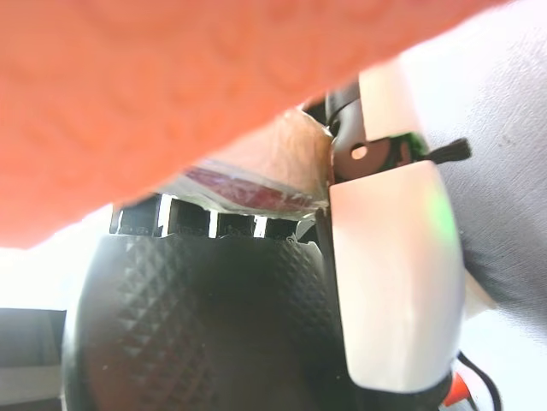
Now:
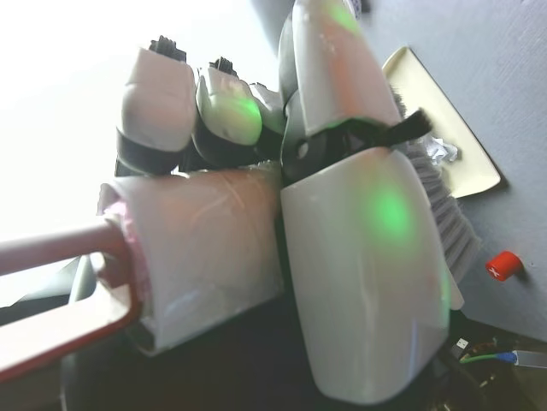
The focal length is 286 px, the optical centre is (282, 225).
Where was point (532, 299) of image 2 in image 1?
out of view
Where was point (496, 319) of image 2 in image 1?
out of view
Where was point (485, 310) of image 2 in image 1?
out of view
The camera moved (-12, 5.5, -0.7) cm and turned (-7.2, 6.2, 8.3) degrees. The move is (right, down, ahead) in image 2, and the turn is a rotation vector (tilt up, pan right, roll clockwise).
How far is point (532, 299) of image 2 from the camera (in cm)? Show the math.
Match in image 1: out of view, so can't triangulate
Depth by eye ≈ 38.8 cm
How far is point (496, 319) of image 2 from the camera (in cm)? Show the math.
Match in image 1: out of view, so can't triangulate
Depth by eye ≈ 52.7 cm
